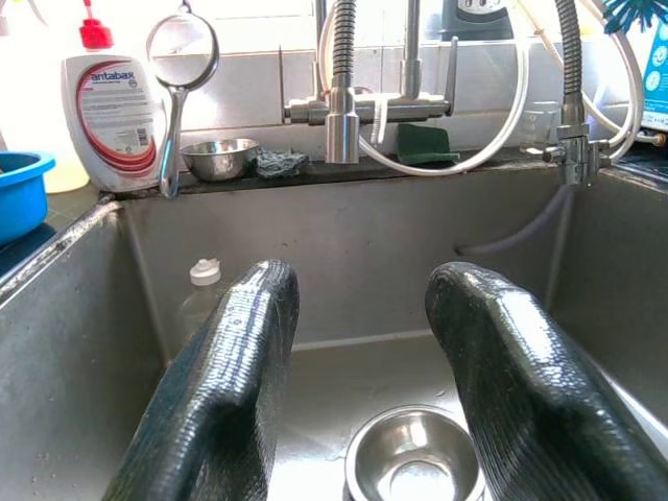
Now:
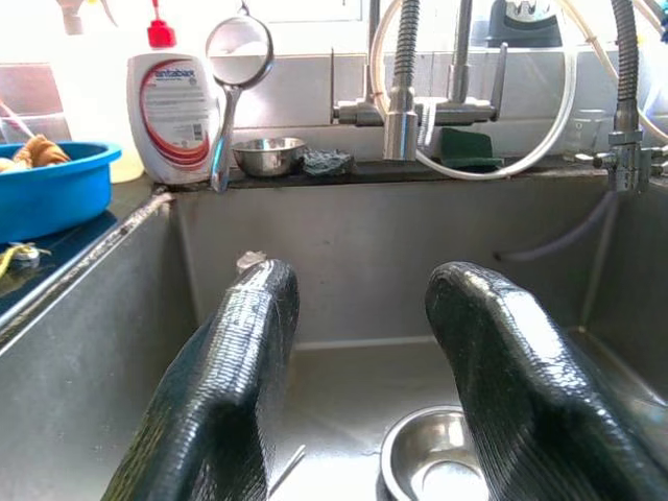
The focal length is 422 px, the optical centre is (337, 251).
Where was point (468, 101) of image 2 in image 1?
[421, 96]
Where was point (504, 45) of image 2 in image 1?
[455, 38]
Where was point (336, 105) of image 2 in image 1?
[287, 105]
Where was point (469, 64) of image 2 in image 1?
[420, 58]
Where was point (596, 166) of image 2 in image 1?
[546, 160]
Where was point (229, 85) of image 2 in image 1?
[174, 86]
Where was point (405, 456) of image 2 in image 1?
[370, 459]
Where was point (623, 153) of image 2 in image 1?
[571, 147]
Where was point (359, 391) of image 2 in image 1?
[325, 395]
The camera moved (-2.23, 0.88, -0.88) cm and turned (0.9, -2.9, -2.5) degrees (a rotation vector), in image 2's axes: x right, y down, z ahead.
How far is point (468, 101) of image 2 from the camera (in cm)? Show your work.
Same point in image 1: (421, 96)
Lens distortion: small
Without the rotation = (421, 96) rotated by (-0.9, 2.9, 2.5) degrees = (450, 106)
Parallax in x = 450 − 468 = -18 px
Pixels from centre = 450 − 337 = 113 px
Depth = (focal length × move right − pixels from centre × move ahead) ÷ parallax = (422 × (-2.23) − 113 × (-0.88)) ÷ (-18) = (-941.06 − (-99.44)) ÷ (-18) = -841.62 ÷ (-18) = 46.8 cm
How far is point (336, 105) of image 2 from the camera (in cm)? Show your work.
Same point in image 1: (287, 105)
Lens distortion: small
Without the rotation = (287, 105) rotated by (-0.9, 2.9, 2.5) degrees = (315, 111)
Parallax in x = 315 − 336 = -21 px
Pixels from centre = 315 − 337 = -22 px
Depth = (focal length × move right − pixels from centre × move ahead) ÷ parallax = (422 × (-2.23) − (-22) × (-0.88)) ÷ (-21) = (-941.06 − 19.36) ÷ (-21) = -960.42 ÷ (-21) = 45.7 cm
